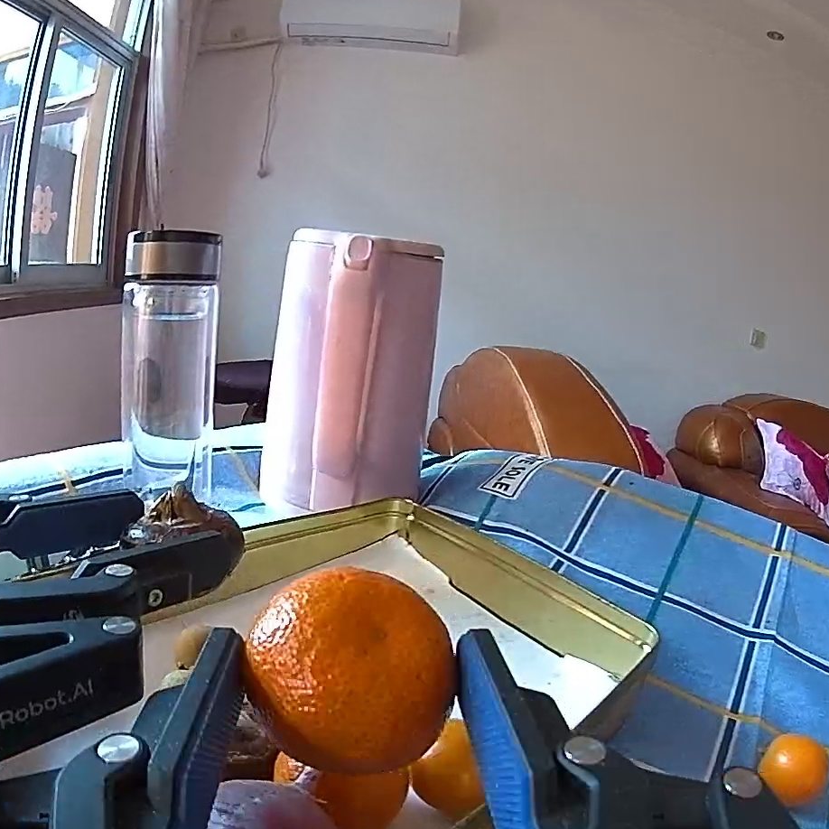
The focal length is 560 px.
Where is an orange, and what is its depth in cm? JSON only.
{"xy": [348, 657], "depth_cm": 10.3}
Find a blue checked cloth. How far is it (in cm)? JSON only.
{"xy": [784, 641], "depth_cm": 27.4}
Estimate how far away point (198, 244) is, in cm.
30.6
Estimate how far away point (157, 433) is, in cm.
34.3
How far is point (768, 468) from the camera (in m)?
1.84
